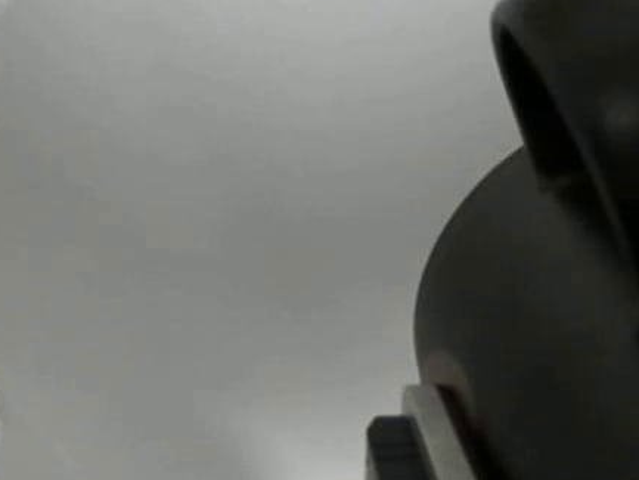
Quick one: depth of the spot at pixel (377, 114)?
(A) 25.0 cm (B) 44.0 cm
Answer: (A) 25.0 cm
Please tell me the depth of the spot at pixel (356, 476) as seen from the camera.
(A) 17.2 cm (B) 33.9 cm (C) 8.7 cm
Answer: (B) 33.9 cm
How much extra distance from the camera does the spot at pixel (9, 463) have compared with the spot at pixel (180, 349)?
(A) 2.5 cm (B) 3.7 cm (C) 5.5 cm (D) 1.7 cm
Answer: (C) 5.5 cm
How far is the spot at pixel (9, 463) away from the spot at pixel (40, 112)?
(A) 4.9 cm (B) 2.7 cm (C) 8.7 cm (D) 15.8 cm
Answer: (D) 15.8 cm
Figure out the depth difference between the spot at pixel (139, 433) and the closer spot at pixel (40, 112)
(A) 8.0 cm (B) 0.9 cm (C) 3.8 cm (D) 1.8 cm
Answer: (A) 8.0 cm
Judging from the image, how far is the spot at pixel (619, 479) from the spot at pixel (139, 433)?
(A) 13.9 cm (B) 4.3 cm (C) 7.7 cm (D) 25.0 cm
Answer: (D) 25.0 cm
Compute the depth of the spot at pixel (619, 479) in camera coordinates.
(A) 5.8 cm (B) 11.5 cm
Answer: (B) 11.5 cm
